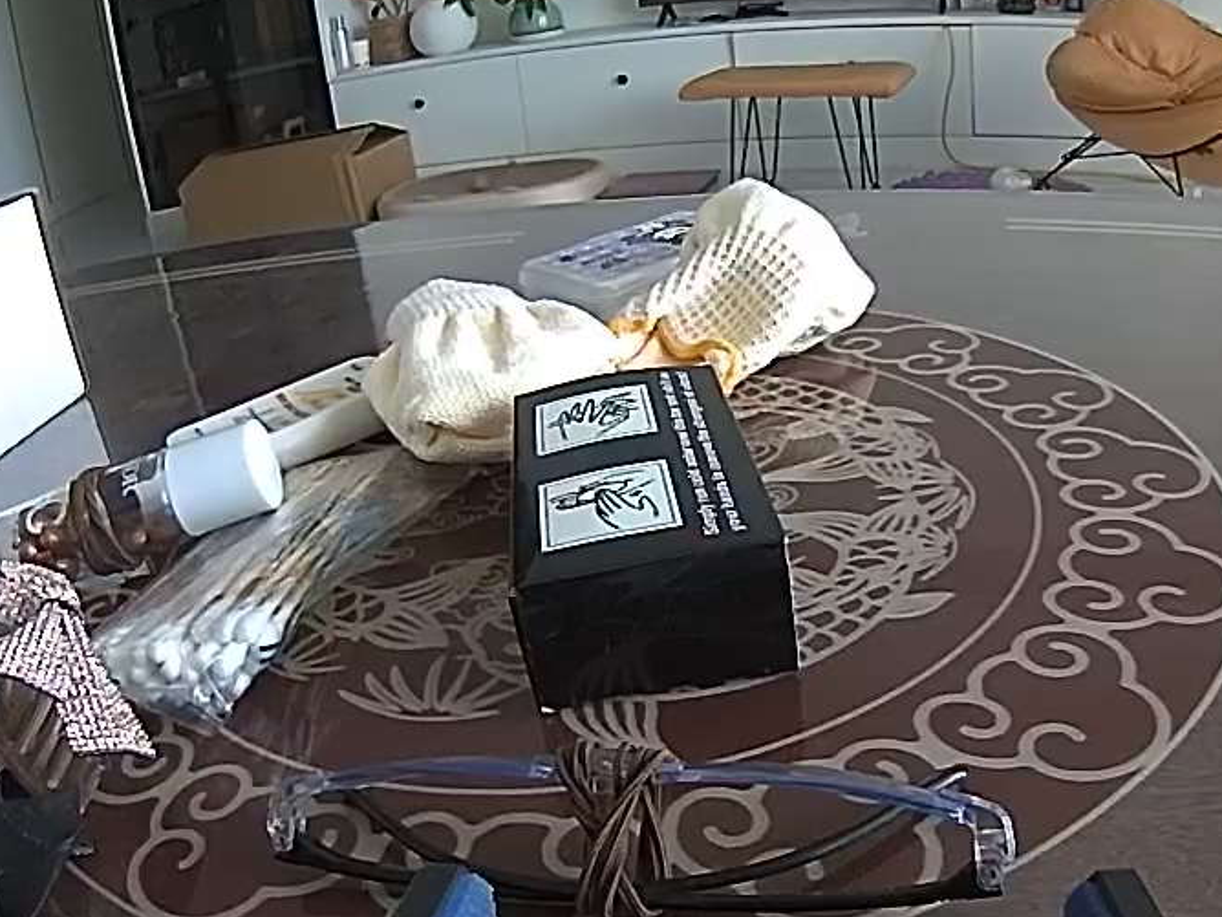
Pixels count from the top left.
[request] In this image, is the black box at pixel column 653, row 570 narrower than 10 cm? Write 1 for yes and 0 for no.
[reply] 1
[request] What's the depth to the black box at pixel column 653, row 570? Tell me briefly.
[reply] The depth is 23.1 cm.
